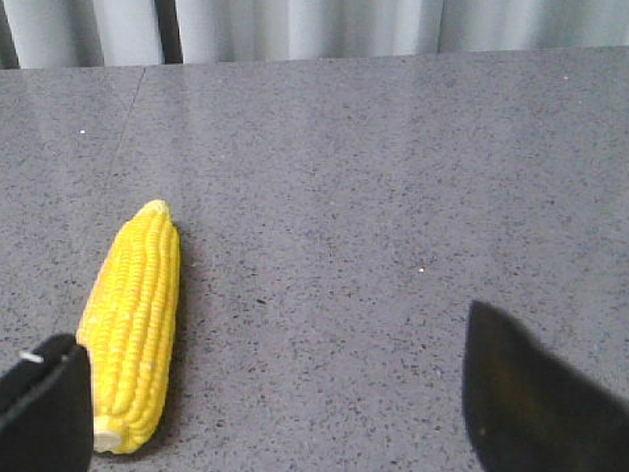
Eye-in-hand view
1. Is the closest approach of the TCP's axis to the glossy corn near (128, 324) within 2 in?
Nope.
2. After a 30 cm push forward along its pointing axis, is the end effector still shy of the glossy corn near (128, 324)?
Nope.
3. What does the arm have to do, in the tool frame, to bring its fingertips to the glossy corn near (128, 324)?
3.0 in left, 4.1 in down, 7.3 in forward.
